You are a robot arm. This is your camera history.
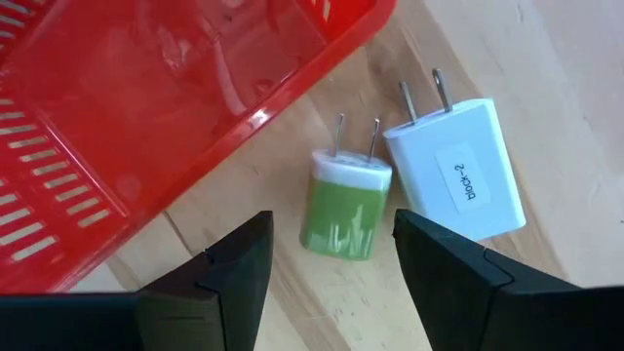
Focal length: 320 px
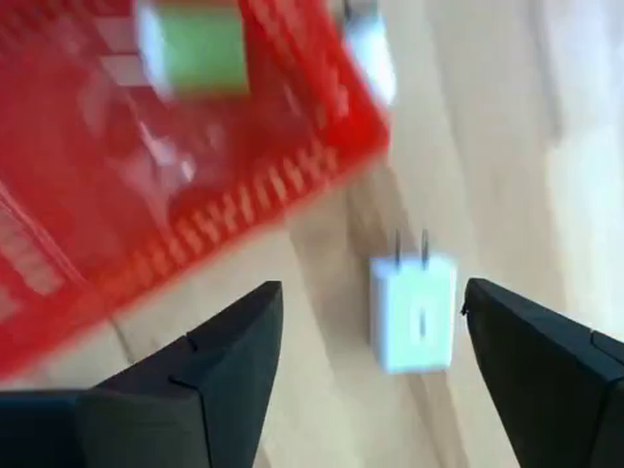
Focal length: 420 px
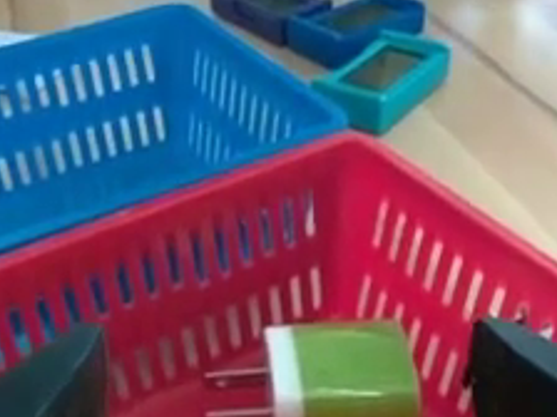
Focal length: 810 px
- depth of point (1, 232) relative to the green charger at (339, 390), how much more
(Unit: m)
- About 0.106 meters
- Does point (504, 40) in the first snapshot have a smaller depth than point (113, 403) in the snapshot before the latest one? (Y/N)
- N
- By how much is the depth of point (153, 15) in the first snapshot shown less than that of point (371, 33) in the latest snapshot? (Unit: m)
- 0.259 meters
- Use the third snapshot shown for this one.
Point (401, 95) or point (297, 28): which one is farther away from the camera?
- Point (297, 28)
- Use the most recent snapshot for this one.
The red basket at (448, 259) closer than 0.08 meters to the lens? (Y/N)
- N
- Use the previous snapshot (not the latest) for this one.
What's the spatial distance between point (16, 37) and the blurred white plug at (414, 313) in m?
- About 0.200 meters
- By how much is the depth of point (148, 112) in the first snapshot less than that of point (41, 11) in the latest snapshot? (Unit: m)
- 0.327 meters
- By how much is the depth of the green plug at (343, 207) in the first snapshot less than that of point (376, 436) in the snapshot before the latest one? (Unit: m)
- 0.109 meters
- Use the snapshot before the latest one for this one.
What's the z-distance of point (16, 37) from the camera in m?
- About 0.173 meters
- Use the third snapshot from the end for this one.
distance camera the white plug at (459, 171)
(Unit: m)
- About 0.114 meters
